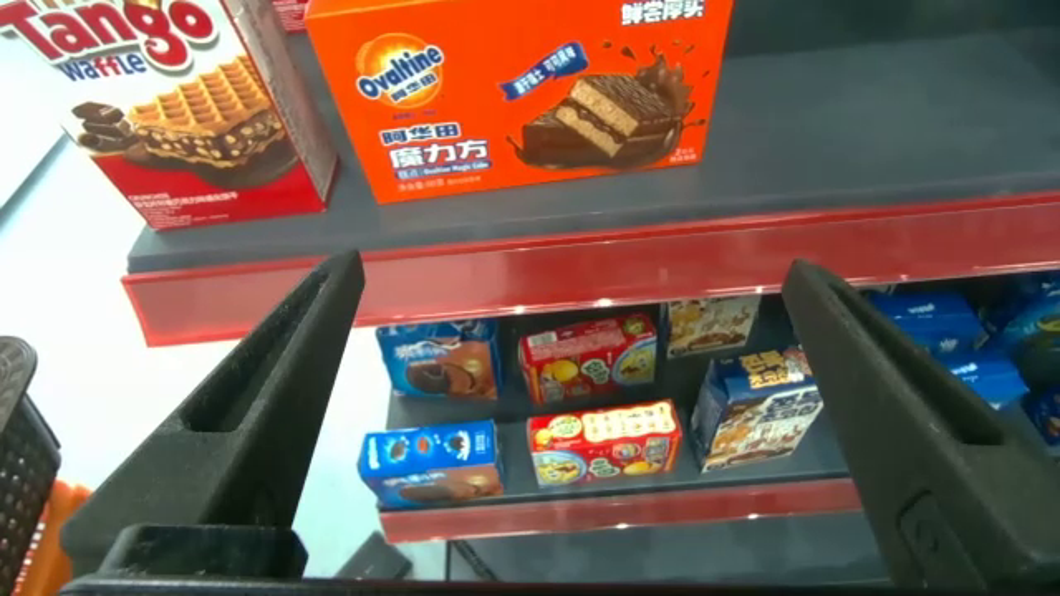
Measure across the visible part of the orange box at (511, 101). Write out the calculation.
Actual size ~ 14.7 cm
Edge pixels: (337, 101), (713, 101)
Size in the image = 713 - 337 = 376 px
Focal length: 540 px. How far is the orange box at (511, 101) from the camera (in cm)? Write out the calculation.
Depth = focal length * actual size / size in the image = 540 * 14.7 / 376 = 21.1 cm
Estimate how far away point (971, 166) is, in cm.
23.1
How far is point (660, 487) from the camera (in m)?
0.493
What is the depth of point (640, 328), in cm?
49.9
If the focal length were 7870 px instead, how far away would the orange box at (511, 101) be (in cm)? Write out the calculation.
Depth = focal length * actual size / size in the image = 7870 * 14.7 / 376 = 307.7 cm
